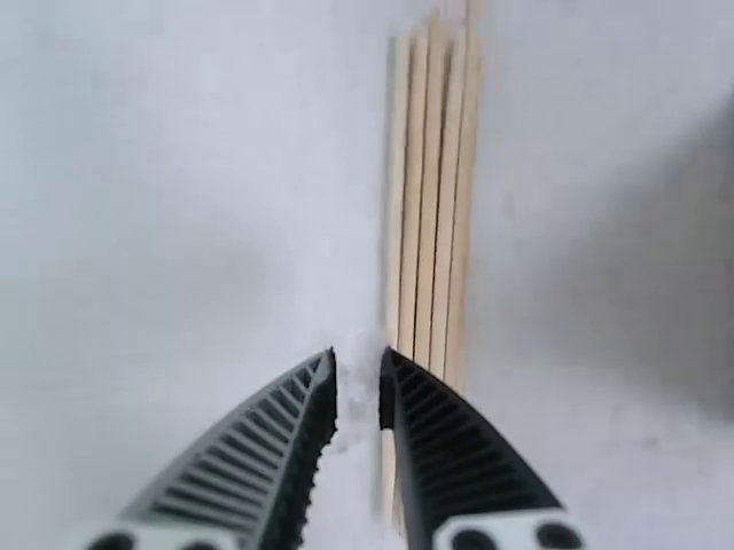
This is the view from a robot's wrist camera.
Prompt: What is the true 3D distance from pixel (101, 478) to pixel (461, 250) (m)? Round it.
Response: 0.17 meters.

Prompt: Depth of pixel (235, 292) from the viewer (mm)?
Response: 190 millimeters.

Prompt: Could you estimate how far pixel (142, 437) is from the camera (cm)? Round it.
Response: 20 centimeters.

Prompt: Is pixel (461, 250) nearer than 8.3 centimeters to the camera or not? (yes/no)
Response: No.

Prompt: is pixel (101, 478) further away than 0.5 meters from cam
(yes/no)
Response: No.

